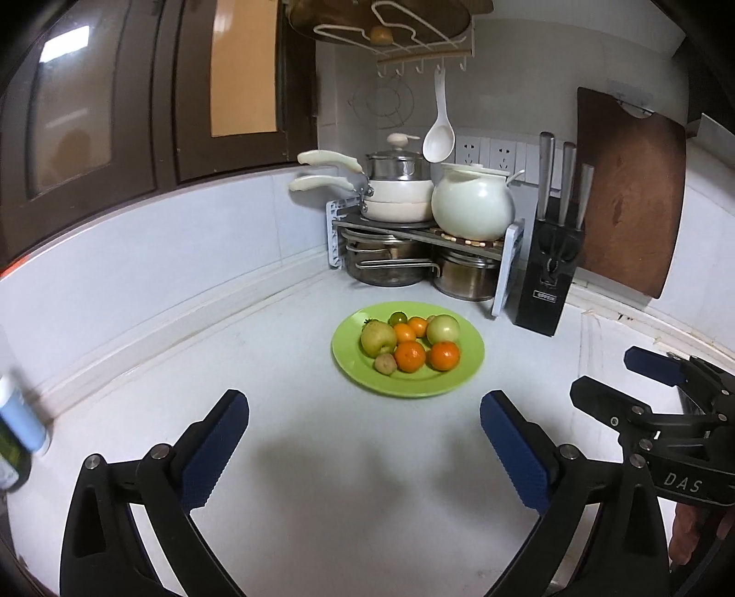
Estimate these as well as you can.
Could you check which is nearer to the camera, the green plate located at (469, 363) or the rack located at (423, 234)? green plate
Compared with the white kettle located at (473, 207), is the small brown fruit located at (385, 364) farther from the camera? no
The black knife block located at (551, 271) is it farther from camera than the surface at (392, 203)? no
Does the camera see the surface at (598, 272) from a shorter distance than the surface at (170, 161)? no
